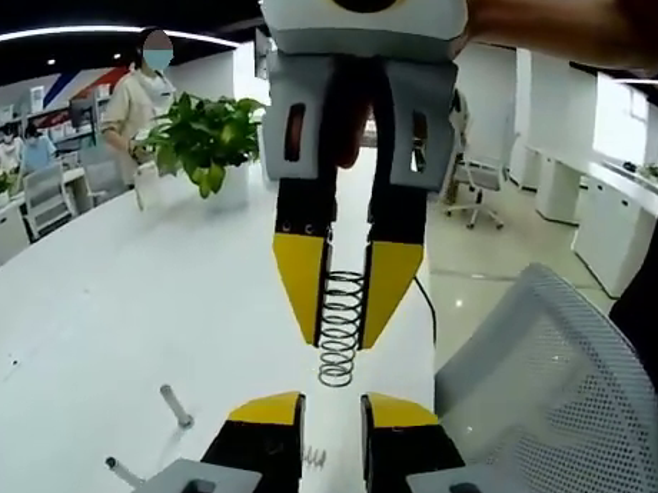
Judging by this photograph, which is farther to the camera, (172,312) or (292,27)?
(172,312)

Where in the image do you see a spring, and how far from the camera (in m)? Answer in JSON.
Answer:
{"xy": [341, 326], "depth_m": 0.124}

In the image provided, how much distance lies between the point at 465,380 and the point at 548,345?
0.338 ft

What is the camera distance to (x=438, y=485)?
0.157ft

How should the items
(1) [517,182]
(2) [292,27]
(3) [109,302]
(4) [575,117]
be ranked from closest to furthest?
(2) [292,27] → (3) [109,302] → (4) [575,117] → (1) [517,182]

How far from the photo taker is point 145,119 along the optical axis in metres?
1.174

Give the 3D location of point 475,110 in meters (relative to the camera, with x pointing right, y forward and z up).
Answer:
(2.460, 4.330, 2.333)

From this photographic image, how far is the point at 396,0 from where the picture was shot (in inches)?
2.98

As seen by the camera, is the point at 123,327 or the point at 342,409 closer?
the point at 342,409

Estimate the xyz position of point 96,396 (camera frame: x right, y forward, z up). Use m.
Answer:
(-0.282, 0.249, -0.176)

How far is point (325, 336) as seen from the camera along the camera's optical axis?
126mm

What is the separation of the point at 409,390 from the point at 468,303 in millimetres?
1618

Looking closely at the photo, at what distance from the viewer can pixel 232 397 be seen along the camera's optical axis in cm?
27.9

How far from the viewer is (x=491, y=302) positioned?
1688 mm

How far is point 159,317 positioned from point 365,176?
886 millimetres

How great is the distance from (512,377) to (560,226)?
368.5 cm

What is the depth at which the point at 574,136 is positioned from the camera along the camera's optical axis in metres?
3.164

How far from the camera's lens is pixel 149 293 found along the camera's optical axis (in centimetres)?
44.6
